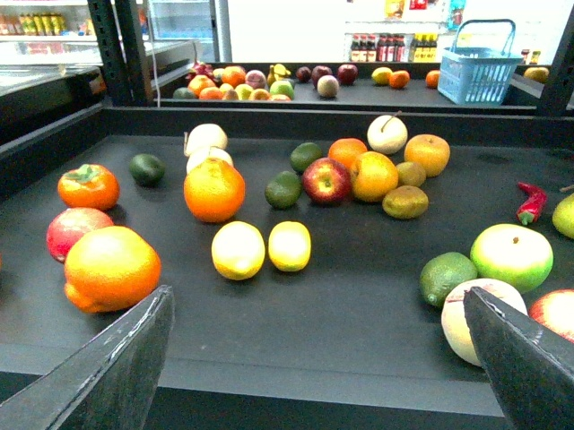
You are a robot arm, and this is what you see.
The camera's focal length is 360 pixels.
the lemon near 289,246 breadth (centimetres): 6
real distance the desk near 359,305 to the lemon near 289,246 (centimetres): 12
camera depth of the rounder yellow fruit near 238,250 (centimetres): 45
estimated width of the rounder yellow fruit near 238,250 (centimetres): 7
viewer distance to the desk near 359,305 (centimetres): 43
